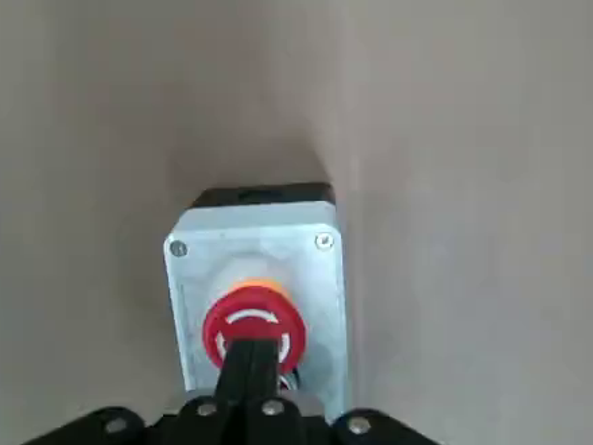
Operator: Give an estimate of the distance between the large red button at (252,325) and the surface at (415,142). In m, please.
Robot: Straight line: 0.124 m.
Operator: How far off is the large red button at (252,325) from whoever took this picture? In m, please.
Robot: 0.197 m.
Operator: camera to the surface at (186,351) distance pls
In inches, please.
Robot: The camera is 8.4 in from the surface at (186,351).
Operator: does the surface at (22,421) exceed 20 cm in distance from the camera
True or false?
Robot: True
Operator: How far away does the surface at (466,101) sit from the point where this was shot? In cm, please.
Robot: About 25.0 cm.
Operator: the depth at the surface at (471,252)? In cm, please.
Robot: About 27.6 cm from the camera.
